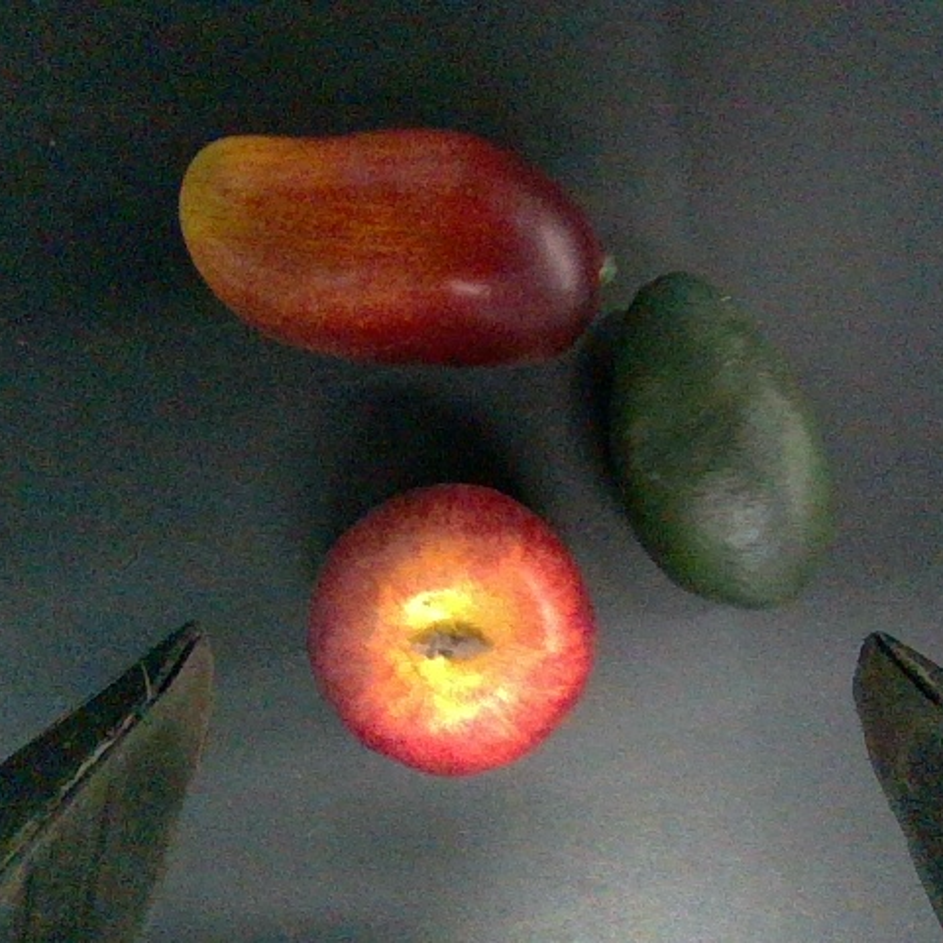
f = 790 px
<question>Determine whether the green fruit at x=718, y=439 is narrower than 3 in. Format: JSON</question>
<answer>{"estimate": true}</answer>
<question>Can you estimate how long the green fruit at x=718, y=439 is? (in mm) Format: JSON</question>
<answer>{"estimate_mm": 94}</answer>
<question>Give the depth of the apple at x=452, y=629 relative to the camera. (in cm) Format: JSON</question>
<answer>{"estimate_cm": 18.4}</answer>
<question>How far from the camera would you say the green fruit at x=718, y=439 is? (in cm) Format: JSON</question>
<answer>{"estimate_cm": 20.0}</answer>
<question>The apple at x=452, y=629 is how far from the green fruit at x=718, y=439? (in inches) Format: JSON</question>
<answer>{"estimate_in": 3.3}</answer>
